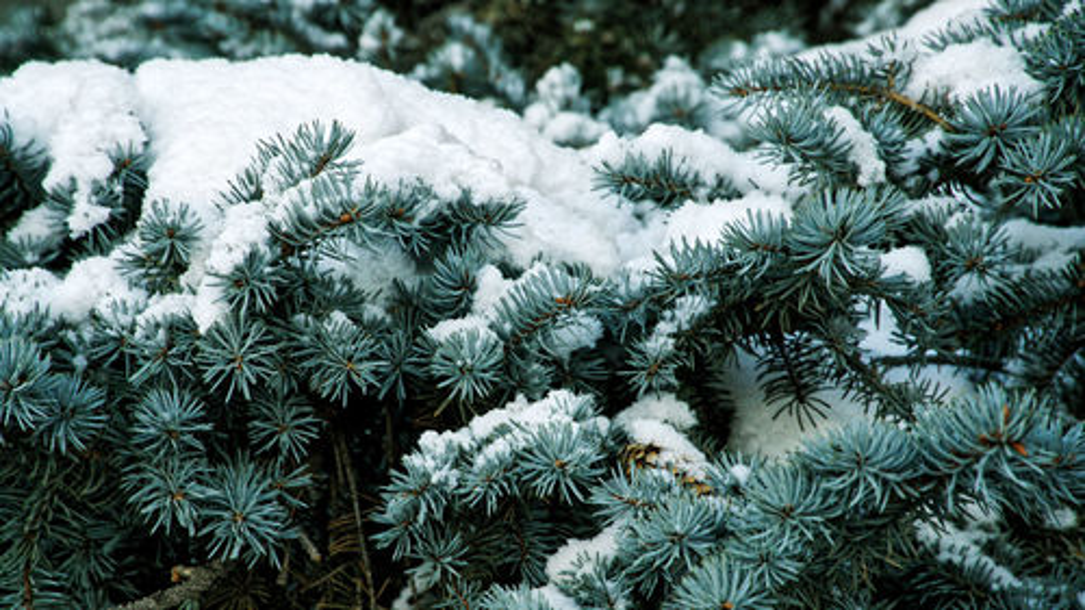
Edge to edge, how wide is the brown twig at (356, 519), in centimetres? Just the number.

0.4

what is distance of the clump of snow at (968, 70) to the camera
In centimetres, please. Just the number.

73.4

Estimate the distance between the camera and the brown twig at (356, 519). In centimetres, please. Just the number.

67.1

